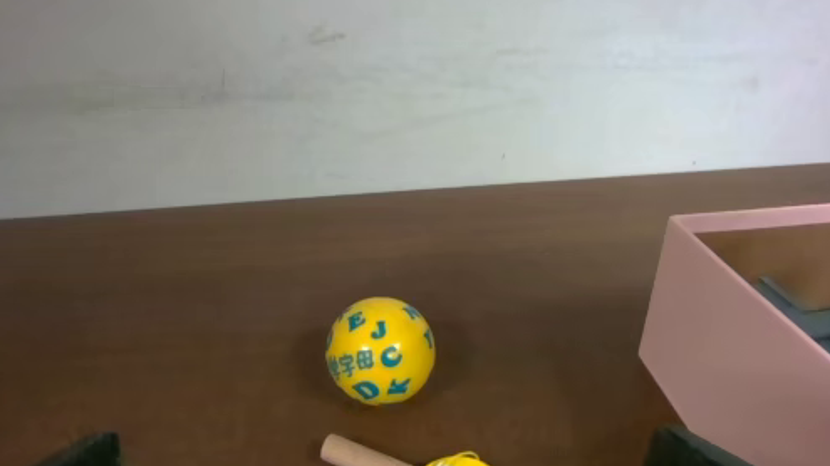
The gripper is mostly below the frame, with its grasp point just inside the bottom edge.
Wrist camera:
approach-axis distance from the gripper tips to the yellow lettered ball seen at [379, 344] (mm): 196
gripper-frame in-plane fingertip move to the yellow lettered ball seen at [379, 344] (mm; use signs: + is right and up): (-7, -111)
